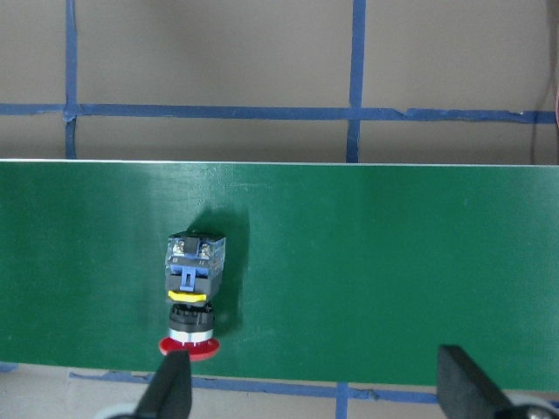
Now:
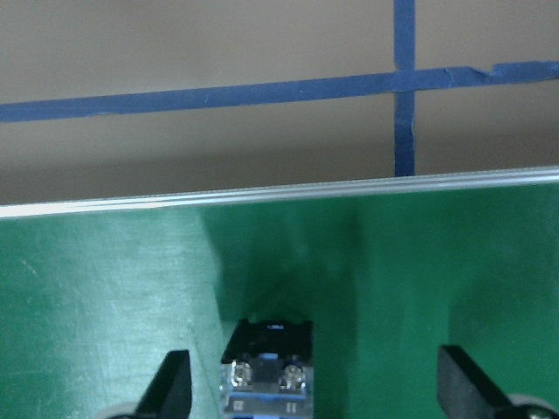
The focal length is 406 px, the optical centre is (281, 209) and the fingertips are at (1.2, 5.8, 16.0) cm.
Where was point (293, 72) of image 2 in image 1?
[288, 103]
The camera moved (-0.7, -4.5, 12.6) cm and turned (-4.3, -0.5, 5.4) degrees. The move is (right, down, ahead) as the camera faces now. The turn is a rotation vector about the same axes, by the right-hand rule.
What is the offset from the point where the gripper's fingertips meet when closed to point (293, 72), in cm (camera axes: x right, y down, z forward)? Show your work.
Same point in image 1: (288, 103)
Lens distortion: small
Without the rotation = (288, 103) rotated by (4.3, 0.5, -5.4) degrees = (280, 69)
Parallax in x = 280 - 293 = -13 px
Pixels from centre = 280 - 281 = -1 px
Depth = (focal length * move right - pixels from centre * move ahead) / parallax = (406 * (-0.7) - (-1) * 12.6) / (-13) = (-284.2 - (-12.6)) / (-13) = -271.6 / (-13) = 20.9 cm
Right of the camera = (x - centre x) * depth / focal length = (293 - 281) * 20.9 / 406 = 0.6 cm
Down from the camera = (y - centre y) * depth / focal length = (72 - 209) * 20.9 / 406 = -7.1 cm
From the fingertips = (right, down, depth) - fingertips = (0.6, -7.1, 20.9) - (1.2, 5.8, 16.0) = (-0.6, -12.9, 4.9) cm
Between the fingers? no
